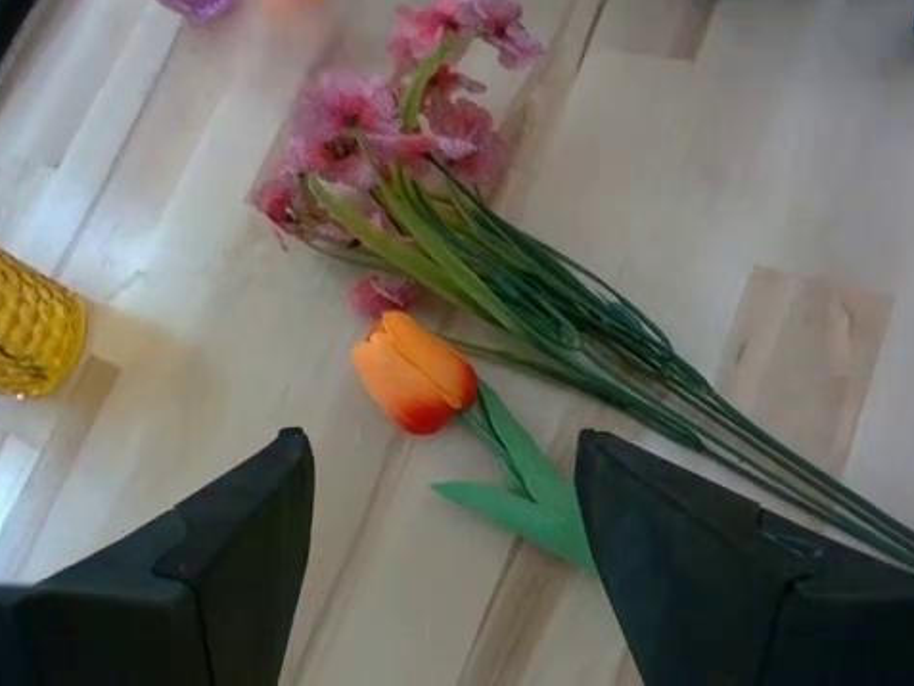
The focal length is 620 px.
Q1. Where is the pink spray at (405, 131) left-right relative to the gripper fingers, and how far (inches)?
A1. left: 0.2 inches

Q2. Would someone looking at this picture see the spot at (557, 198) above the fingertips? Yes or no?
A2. yes

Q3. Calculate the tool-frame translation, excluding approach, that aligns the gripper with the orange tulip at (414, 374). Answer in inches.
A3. left: 0.1 inches, then down: 1.1 inches

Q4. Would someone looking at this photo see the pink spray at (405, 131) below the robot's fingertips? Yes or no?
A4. no

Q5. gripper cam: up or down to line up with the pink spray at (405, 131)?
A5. up

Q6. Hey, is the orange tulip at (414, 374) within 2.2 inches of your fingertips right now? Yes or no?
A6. no

